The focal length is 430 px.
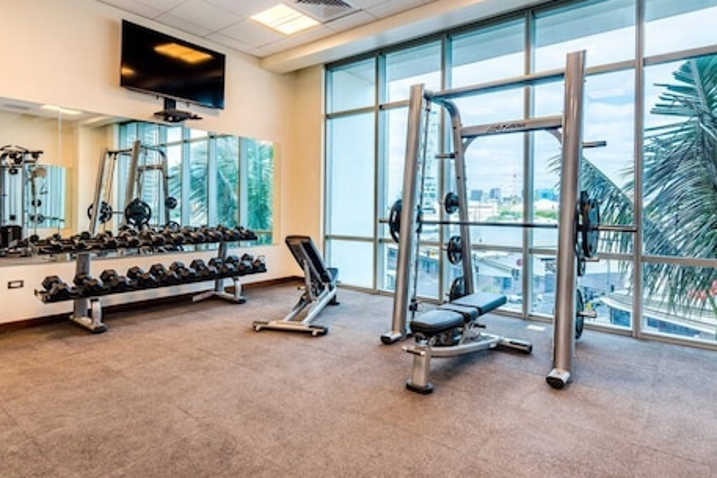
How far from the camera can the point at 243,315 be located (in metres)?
5.06

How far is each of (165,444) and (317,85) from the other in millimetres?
5592

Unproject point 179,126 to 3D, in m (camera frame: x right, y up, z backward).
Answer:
(-2.35, 1.52, -5.75)

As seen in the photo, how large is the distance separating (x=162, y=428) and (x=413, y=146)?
2.83 m

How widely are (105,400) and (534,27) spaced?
5.24 metres

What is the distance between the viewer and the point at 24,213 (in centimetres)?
462

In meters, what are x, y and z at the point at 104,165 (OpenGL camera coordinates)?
(-2.95, 0.88, -5.15)

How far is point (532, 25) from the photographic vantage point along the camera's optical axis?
4556 mm

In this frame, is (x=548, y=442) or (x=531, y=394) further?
(x=531, y=394)

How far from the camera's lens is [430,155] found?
5319 millimetres

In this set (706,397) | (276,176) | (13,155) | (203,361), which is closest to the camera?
(706,397)

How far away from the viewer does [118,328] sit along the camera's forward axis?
15.0 feet

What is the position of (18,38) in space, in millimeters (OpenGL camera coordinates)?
(-3367, 2013, -4340)

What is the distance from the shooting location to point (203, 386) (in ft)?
10.2

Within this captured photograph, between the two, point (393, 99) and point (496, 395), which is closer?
point (496, 395)

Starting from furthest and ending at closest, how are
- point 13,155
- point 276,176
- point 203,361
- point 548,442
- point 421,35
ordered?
point 276,176, point 421,35, point 13,155, point 203,361, point 548,442

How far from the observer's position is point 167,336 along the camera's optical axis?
430 centimetres

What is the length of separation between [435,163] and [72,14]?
445cm

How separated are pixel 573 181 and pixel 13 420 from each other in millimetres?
3858

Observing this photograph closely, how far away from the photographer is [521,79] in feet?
10.9

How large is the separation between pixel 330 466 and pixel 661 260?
3.60 meters

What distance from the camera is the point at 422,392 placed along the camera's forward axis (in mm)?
2939

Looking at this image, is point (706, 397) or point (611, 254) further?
point (611, 254)
